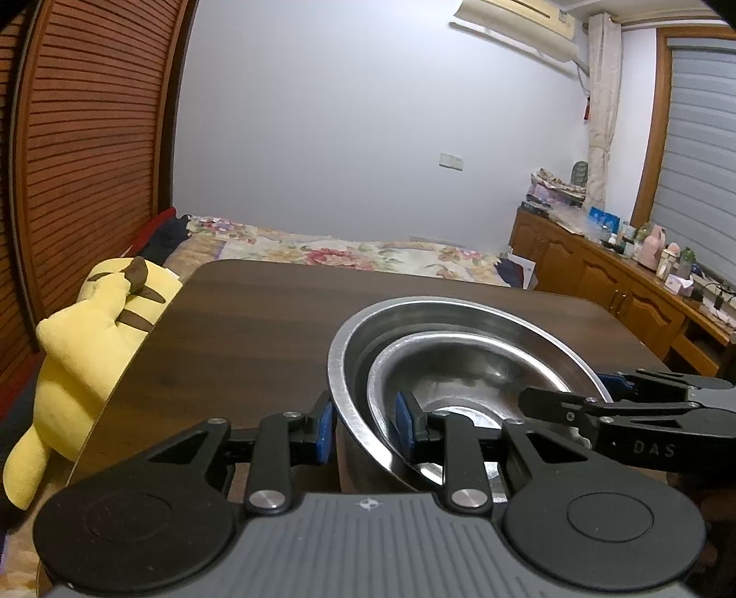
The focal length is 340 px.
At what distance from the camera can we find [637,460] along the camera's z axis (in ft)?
0.383

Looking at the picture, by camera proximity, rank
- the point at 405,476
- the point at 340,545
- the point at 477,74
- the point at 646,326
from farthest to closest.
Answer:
the point at 477,74 > the point at 646,326 > the point at 405,476 > the point at 340,545

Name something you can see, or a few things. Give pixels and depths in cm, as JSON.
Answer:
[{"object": "smaller steel bowl", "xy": [460, 368], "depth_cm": 22.5}, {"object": "dark wooden table", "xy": [258, 331], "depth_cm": 30.8}, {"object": "cluttered wooden sideboard", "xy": [621, 285], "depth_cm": 129.6}, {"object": "yellow plush toy", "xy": [92, 341], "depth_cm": 31.7}, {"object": "floral cover", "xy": [345, 249], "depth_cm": 136.8}, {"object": "large steel bowl", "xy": [483, 322], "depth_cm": 23.3}]

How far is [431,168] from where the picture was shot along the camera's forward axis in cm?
202.6

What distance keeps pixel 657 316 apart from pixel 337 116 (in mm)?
1987

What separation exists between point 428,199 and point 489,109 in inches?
30.25

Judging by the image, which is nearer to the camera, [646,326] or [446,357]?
[446,357]

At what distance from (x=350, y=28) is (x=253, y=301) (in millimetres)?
2070

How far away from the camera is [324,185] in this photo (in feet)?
6.569

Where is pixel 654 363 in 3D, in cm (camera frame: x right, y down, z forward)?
(43.4, 6.5, 39.6)

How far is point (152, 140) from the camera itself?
0.860m

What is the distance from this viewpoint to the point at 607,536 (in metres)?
0.042

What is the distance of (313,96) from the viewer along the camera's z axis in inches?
67.06

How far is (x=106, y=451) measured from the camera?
159mm

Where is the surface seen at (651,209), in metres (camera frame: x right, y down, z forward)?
(1.653, -0.667, 1.459)

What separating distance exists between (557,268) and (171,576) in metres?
2.105

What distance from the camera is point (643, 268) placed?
1.310 metres

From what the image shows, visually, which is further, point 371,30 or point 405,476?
point 371,30
